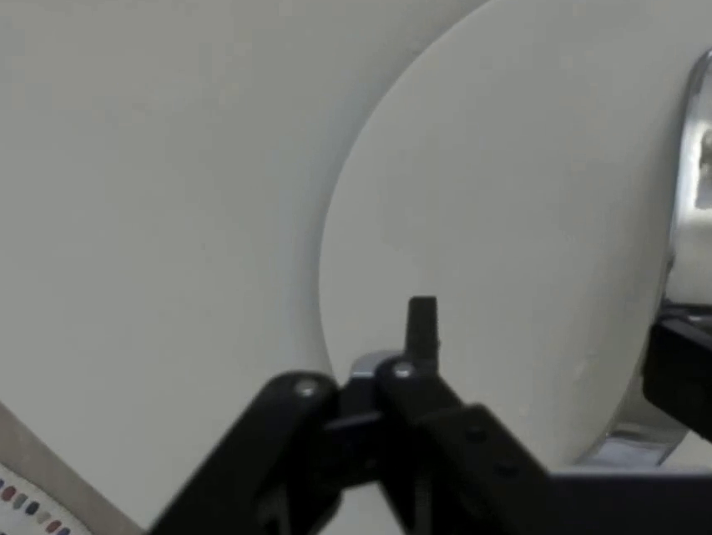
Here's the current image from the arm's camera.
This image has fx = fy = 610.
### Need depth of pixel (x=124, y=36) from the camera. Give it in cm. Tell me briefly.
Estimated at 18.6 cm.

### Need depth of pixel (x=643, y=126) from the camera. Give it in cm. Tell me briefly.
Estimated at 15.8 cm.

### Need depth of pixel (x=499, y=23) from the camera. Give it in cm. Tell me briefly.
Estimated at 16.0 cm.

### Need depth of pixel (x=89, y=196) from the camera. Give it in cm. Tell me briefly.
Estimated at 20.8 cm.

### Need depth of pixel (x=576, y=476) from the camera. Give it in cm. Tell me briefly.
Estimated at 8.9 cm.

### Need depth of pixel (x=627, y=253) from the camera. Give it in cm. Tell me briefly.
Estimated at 17.2 cm.

